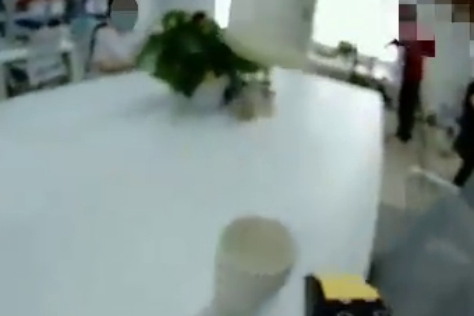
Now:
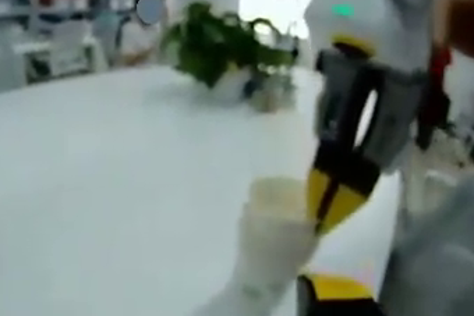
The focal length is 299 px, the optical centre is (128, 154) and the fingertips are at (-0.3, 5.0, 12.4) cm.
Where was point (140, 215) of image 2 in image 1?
[125, 234]
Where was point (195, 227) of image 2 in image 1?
[180, 244]
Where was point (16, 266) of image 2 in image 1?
[8, 288]
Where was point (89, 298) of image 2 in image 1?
out of view
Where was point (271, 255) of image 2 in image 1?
[252, 272]
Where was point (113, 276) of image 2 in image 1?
[102, 295]
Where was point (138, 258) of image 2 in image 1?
[126, 276]
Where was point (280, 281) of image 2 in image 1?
[261, 296]
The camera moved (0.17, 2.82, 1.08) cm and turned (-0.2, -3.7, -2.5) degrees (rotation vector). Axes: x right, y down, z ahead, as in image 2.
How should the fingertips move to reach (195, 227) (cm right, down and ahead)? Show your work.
In image 1: (180, 244)
Lens distortion: small
With the camera's turn undone = (180, 244) rotated by (0.2, 3.7, 2.5) degrees = (196, 247)
Shift in y = 247 - 227 = 20 px
Pixels from centre = 247 - 154 = 93 px
Depth = (focal length × move down - pixels from centre × move ahead) / shift = (299 × 2.82 - 93 × 1.08) / 20 = (843.18 - 100.44) / 20 = 742.74 / 20 = 37.1 cm
Right of the camera ≈ 8.8 cm
Down from the camera ≈ 9.4 cm
From the fingertips = (right, down, depth) - fingertips = (8.8, 9.4, 37.1) - (-0.3, 5.0, 12.4) = (9.1, 4.4, 24.7) cm
Between the fingers? no
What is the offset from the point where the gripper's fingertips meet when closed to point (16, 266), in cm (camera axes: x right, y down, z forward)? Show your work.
In image 1: (8, 288)
Lens distortion: too large to triangulate
Depth ≈ 30.2 cm
Right of the camera ≈ -12.6 cm
Down from the camera ≈ 12.6 cm
From the fingertips = (right, down, depth) - fingertips = (-12.6, 12.6, 30.2) - (-0.3, 5.0, 12.4) = (-12.3, 7.6, 17.8) cm
Between the fingers? no
